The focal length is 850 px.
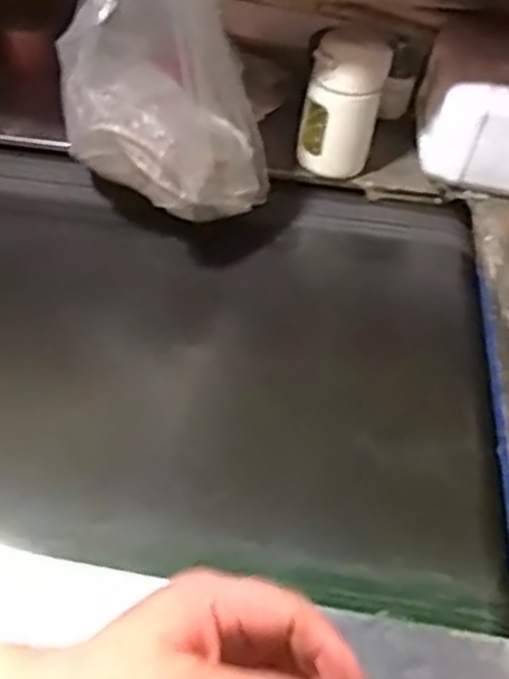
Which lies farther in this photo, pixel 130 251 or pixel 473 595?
pixel 130 251

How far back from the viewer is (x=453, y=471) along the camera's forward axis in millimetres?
726

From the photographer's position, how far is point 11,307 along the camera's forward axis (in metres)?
0.84

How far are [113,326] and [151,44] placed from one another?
273 millimetres

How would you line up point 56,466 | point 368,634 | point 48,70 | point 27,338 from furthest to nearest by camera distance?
point 48,70 > point 27,338 > point 56,466 > point 368,634

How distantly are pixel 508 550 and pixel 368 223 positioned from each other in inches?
14.60

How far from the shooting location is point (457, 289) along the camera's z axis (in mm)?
854

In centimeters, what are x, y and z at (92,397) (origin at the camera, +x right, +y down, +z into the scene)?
(-14.8, 5.2, 77.8)

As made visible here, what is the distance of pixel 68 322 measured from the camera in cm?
83.0

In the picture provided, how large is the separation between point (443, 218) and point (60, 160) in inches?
16.82

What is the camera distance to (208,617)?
36.8cm

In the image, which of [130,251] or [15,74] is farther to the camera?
[15,74]

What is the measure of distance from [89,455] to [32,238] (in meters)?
0.26

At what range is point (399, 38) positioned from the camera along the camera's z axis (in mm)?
989

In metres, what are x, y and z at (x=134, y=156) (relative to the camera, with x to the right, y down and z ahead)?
(-0.108, -0.163, 0.743)

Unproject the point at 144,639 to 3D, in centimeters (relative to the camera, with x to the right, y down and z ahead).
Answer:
(-4.6, 12.3, 36.6)

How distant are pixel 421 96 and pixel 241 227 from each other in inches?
11.33

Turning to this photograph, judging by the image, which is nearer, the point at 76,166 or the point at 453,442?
the point at 453,442

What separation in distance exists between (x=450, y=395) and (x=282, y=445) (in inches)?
6.20

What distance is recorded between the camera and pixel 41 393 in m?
0.78

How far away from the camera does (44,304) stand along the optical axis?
84.3cm

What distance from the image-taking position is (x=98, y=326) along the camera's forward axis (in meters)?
0.83

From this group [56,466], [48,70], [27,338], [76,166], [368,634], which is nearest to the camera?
[368,634]
